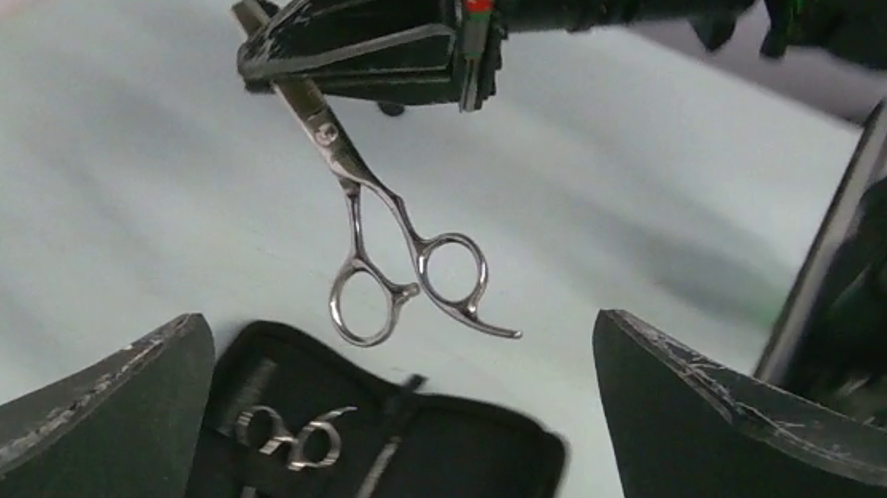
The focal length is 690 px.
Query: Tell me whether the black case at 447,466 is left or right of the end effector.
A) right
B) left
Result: A) right
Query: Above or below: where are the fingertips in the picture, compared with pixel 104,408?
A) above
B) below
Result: A) above
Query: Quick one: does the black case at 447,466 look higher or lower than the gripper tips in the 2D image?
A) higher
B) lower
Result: B) lower
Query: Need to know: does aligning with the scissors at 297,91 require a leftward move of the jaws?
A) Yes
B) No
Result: A) Yes
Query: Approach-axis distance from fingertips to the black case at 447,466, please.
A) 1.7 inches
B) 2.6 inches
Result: B) 2.6 inches
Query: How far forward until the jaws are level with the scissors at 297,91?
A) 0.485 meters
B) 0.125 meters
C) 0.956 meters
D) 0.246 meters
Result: B) 0.125 meters
